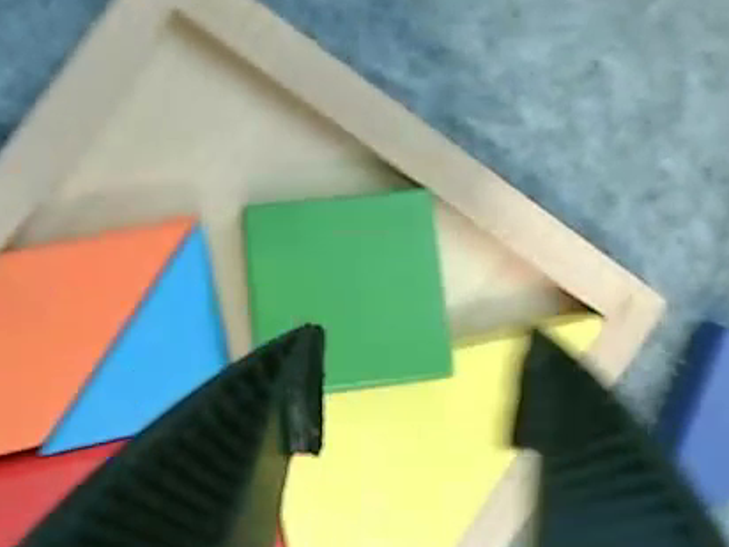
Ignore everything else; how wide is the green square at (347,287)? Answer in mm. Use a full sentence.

The width across the green square at (347,287) works out to 36mm.

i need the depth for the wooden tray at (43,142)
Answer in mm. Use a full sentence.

The wooden tray at (43,142) lies at roughly 141mm from the camera.

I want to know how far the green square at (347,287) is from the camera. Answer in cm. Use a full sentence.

The estimated depth of the green square at (347,287) from the camera is 15.0cm.

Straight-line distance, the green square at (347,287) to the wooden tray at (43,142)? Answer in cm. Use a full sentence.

The direct distance between the green square at (347,287) and the wooden tray at (43,142) works out to 6.0cm.

